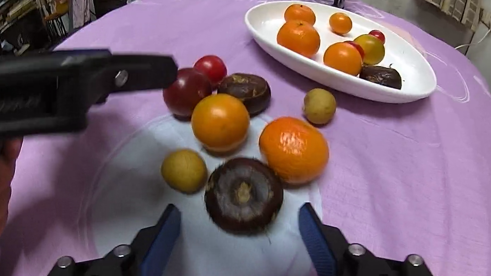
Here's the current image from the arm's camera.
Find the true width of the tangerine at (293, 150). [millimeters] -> 43 millimeters, roughly.
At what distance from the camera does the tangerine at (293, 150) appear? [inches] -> It's about 4.5 inches away.
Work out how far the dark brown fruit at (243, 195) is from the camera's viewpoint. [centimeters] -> Its depth is about 11.2 centimeters.
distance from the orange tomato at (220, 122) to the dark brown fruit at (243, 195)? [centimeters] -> 4.6 centimeters
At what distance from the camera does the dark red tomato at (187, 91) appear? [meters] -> Close to 0.150 meters.
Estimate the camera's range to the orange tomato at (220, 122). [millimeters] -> It's 129 millimeters away.
